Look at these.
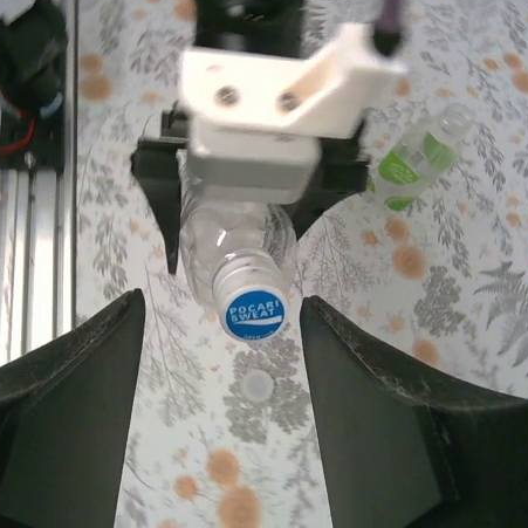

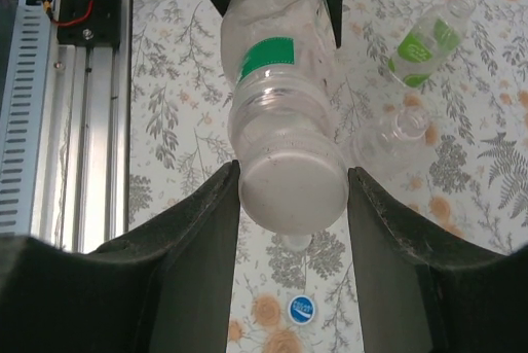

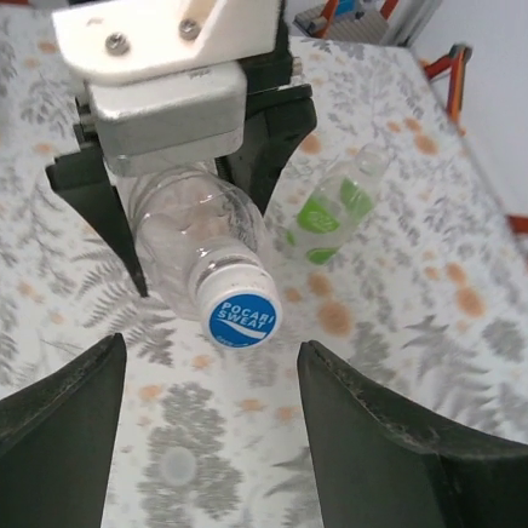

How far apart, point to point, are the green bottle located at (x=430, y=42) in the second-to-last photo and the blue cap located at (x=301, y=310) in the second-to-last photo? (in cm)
33.7 centimeters
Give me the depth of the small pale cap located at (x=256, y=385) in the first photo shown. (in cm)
45.6 centimeters or so.
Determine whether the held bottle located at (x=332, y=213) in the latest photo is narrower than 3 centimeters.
no
